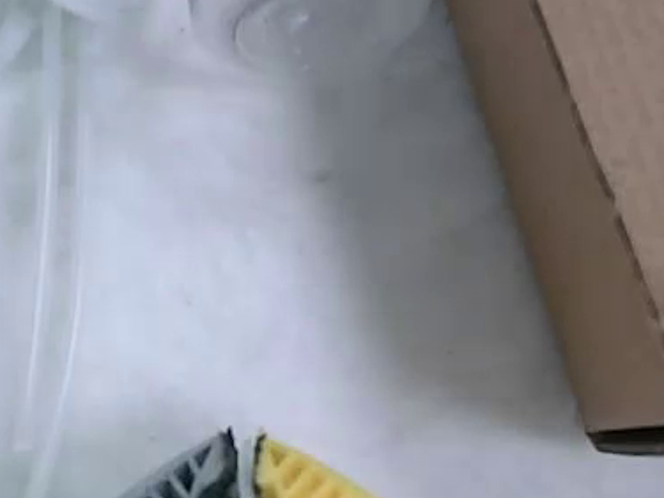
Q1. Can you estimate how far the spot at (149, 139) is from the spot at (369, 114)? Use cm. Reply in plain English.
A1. As the crow flies, the spot at (369, 114) to the spot at (149, 139) is 4.4 cm.

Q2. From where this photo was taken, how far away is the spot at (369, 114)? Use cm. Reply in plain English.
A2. Measured from the camera, the spot at (369, 114) is 16.3 cm away.

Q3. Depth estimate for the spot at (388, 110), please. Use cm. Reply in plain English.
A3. The z-distance from the camera to the spot at (388, 110) is 16.3 cm.

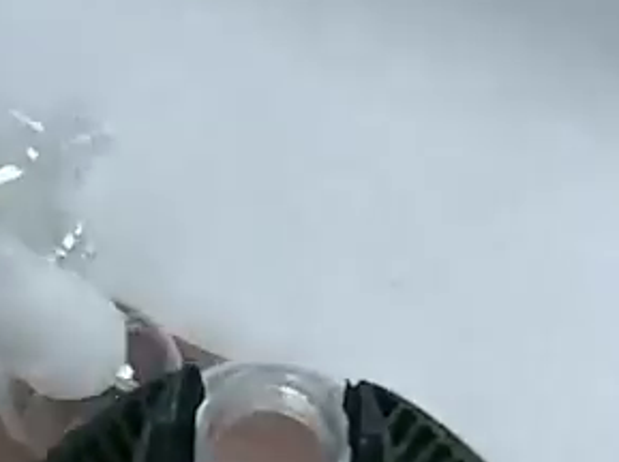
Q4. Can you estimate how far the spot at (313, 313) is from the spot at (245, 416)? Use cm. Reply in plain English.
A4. As the crow flies, the spot at (245, 416) to the spot at (313, 313) is 18.3 cm.

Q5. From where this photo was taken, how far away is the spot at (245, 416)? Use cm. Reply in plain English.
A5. Measured from the camera, the spot at (245, 416) is 14.6 cm away.

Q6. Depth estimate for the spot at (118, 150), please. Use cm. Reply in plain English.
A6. The z-distance from the camera to the spot at (118, 150) is 35.6 cm.

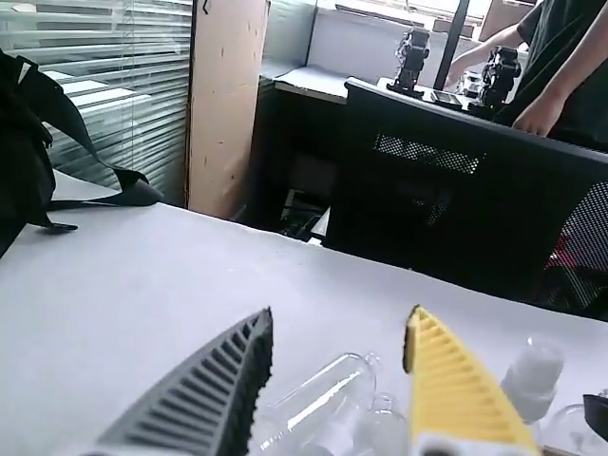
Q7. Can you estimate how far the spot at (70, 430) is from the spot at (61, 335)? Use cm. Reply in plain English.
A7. As the crow flies, the spot at (61, 335) to the spot at (70, 430) is 8.1 cm.

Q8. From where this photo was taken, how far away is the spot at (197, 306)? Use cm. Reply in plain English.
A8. Measured from the camera, the spot at (197, 306) is 38.9 cm away.

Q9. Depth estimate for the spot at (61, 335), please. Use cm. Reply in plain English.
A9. The z-distance from the camera to the spot at (61, 335) is 32.9 cm.

